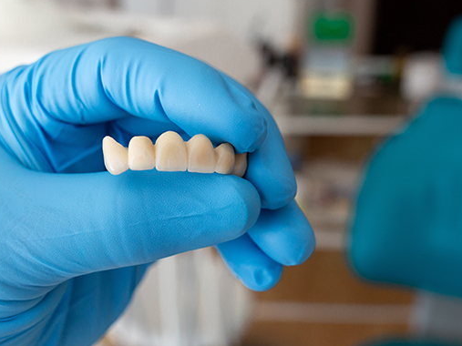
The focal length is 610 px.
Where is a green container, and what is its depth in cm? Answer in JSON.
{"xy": [333, 27], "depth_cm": 122.4}
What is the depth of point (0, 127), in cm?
47.0
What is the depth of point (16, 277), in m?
0.44
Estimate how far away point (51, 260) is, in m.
0.43
